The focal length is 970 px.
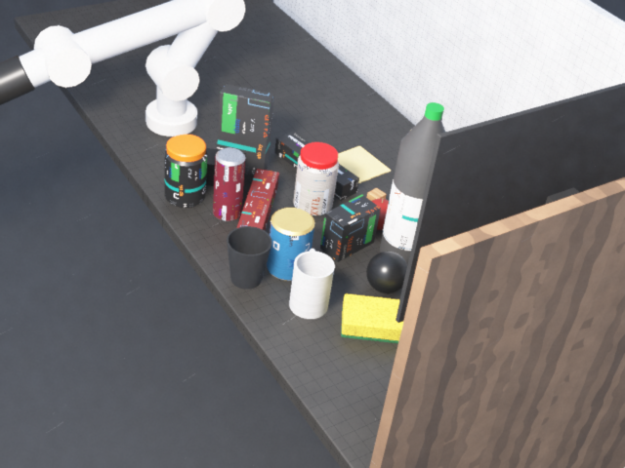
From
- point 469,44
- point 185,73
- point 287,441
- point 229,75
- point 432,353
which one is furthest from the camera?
point 287,441

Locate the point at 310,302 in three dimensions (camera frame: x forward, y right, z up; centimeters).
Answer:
(158.3, -0.4, -11.3)

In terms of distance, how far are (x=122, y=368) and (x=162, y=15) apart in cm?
102.2

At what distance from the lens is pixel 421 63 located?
2.19 meters

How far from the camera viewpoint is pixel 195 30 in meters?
1.87

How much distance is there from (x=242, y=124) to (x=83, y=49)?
0.32 m

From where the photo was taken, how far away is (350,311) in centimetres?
158.1

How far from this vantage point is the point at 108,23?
5.864 feet

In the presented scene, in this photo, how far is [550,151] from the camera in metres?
1.40

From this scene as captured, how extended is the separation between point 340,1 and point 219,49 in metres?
0.35

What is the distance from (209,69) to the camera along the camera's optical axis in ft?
7.19

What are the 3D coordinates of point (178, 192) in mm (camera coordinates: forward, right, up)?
(1769, -246, 76)

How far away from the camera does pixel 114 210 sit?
2.95m

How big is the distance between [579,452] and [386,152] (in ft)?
2.35

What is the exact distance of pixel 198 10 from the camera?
1835 mm

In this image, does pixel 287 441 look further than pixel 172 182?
Yes

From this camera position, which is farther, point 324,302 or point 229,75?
point 229,75

